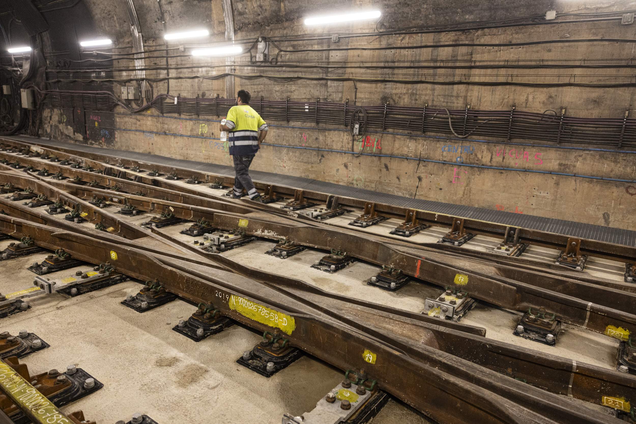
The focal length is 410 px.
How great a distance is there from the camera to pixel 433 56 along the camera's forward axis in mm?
9062

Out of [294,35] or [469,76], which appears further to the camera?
[294,35]

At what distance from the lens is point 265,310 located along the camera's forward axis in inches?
116

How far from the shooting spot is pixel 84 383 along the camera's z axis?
2.44 meters

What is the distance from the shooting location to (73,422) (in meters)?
1.91

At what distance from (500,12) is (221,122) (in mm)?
5876

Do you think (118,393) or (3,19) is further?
(3,19)

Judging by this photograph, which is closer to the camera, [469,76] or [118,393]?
[118,393]

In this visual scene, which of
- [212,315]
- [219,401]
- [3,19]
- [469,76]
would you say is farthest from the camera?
[3,19]

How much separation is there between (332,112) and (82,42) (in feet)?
45.0

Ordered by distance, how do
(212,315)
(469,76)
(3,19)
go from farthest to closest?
1. (3,19)
2. (469,76)
3. (212,315)

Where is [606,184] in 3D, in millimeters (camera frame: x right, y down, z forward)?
(5258, -509, 7484)

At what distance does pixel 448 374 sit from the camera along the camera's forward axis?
86.2 inches

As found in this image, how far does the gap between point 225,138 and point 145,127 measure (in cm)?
983

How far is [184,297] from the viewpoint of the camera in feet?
11.8

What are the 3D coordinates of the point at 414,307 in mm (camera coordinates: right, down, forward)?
(952, 951, 4078)

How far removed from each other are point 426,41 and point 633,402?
8.28 metres

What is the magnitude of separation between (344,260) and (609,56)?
6233 millimetres

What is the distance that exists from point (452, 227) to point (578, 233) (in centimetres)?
251

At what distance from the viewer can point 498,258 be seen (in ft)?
16.1

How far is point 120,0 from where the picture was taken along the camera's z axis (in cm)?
1491

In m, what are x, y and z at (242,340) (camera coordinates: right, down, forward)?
(-0.56, 0.95, 3.06)

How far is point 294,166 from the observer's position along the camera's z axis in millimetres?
11633
